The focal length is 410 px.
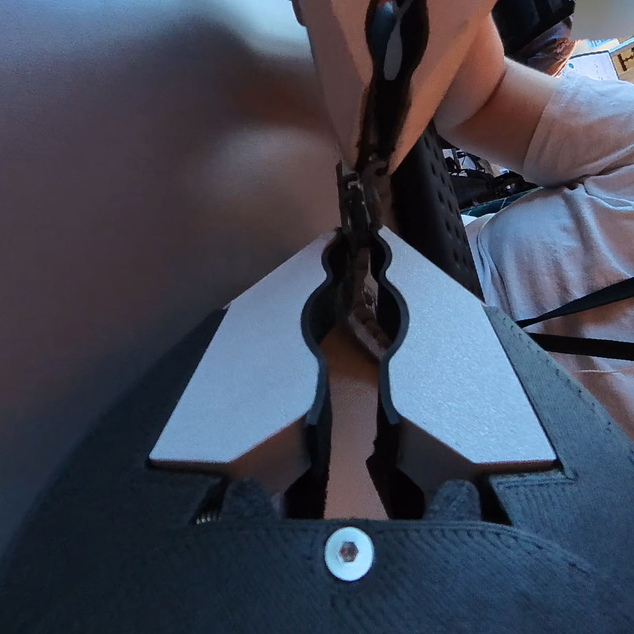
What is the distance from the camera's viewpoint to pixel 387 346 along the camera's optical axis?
192 millimetres

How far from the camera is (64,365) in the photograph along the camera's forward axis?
0.099 metres

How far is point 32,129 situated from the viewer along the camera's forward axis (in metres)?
0.102

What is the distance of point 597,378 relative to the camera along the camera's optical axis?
315 mm

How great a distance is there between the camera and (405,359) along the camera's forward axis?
8.2cm

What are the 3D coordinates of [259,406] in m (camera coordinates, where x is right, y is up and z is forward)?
(-0.009, -0.015, 0.077)

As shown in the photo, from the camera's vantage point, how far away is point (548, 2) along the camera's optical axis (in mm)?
1238

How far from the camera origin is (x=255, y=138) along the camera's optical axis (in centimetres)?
16.8

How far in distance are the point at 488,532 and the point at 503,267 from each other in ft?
1.192

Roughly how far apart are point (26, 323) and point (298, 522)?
0.241 feet

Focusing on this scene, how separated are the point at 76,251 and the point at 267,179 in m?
0.084

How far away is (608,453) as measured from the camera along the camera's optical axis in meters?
0.063

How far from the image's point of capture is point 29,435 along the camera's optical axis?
9.2 centimetres

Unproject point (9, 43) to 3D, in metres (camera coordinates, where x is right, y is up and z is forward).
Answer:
(-0.074, 0.067, 0.102)

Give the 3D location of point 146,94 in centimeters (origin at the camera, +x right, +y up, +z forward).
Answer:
(-5.4, 7.1, 13.0)
